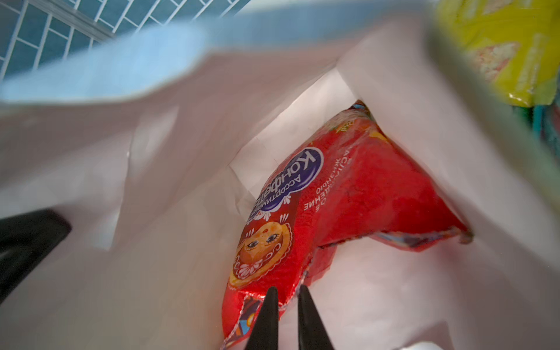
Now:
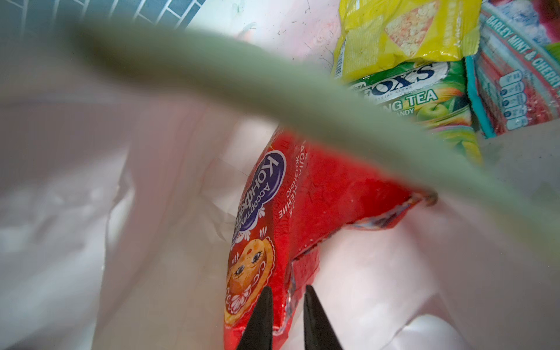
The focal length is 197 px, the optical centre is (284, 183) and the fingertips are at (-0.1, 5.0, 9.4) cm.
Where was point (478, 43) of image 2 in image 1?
[554, 95]
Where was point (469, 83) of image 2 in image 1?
[533, 132]
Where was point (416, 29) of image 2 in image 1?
[487, 66]
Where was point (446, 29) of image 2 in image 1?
[521, 74]
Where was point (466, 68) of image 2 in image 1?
[532, 117]
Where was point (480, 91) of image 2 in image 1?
[544, 142]
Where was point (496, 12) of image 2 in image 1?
out of view
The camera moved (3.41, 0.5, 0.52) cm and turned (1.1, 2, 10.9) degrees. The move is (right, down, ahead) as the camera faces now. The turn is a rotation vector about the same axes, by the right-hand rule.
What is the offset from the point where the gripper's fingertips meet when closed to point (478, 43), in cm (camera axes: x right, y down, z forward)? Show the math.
Same point in image 1: (554, 95)
Lens distortion: small
With the camera's turn undone = (554, 95) rotated by (-1.1, -2, -10.9) degrees = (513, 57)
Disparity in x = 513 − 478 = 35 px
Pixels from centre = 513 − 284 = 229 px
Depth = (focal length × move right − pixels from centre × move ahead) ÷ disparity = (197 × 3.41 − 229 × 0.52) ÷ 35 = (671.77 − 119.08) ÷ 35 = 552.69 ÷ 35 = 15.8 cm
Right of the camera ≈ 15.6 cm
Down from the camera ≈ -10.6 cm
Offset = (right, down, depth) − fingertips = (15.6, -10.6, 15.8) − (-0.1, 5.0, 9.4) = (15.7, -15.6, 6.4) cm
Would closing now pinch that exact spot? no
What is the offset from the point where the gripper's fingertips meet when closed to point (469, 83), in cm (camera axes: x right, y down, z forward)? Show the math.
Same point in image 1: (533, 132)
Lens distortion: small
With the camera's turn undone = (533, 132) rotated by (-1.1, -2, -10.9) degrees = (501, 95)
Disparity in x = 501 − 469 = 32 px
Pixels from centre = 501 − 284 = 217 px
Depth = (focal length × move right − pixels from centre × move ahead) ÷ disparity = (197 × 3.41 − 217 × 0.52) ÷ 32 = (671.77 − 112.84) ÷ 32 = 558.93 ÷ 32 = 17.5 cm
Right of the camera ≈ 16.4 cm
Down from the camera ≈ -8.4 cm
Offset = (right, down, depth) − fingertips = (16.4, -8.4, 17.5) − (-0.1, 5.0, 9.4) = (16.5, -13.4, 8.1) cm
Would closing now pinch that exact spot? no
